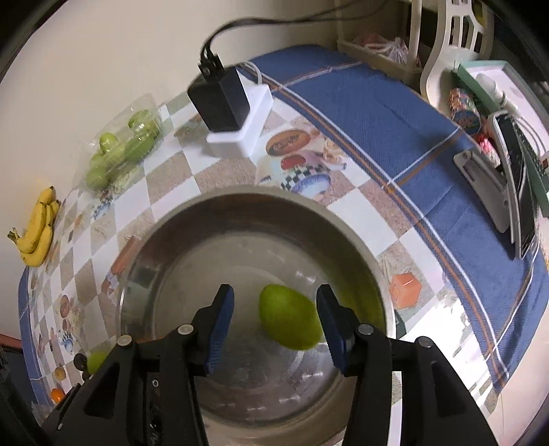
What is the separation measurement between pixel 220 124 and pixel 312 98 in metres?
0.14

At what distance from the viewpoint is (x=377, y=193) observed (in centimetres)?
18.1

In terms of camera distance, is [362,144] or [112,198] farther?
[112,198]

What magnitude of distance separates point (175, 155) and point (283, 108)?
0.16 meters

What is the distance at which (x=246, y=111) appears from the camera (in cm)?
20.1

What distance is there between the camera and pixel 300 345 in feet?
0.44

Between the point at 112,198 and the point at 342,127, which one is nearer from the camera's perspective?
the point at 342,127

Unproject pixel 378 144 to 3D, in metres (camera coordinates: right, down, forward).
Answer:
(0.118, -0.103, 0.200)

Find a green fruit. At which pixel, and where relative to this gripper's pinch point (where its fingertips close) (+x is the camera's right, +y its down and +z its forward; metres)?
[290, 317], offset (0.010, 0.018, 0.006)

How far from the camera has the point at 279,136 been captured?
0.23 m

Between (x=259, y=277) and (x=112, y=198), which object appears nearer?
(x=259, y=277)

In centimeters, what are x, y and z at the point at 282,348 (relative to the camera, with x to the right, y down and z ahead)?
(0.7, 9.0, 15.2)

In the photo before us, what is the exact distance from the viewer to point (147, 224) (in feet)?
0.72

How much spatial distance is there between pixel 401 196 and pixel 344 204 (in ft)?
0.20

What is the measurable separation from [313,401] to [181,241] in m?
0.19

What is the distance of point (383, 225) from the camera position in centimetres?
16.9

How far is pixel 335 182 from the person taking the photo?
0.19m

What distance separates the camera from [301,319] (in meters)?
0.13
